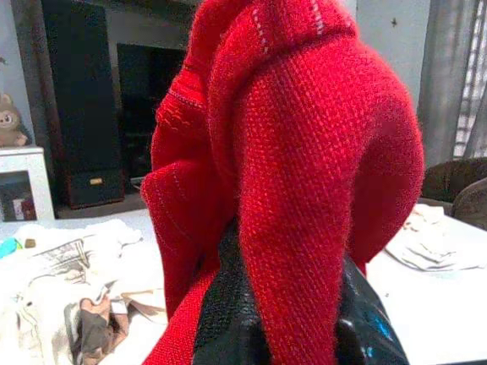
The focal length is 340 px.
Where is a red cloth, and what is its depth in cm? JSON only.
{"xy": [287, 131], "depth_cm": 5.3}
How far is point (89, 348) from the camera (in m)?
0.379
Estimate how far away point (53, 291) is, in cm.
42.6
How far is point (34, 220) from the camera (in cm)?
124.8
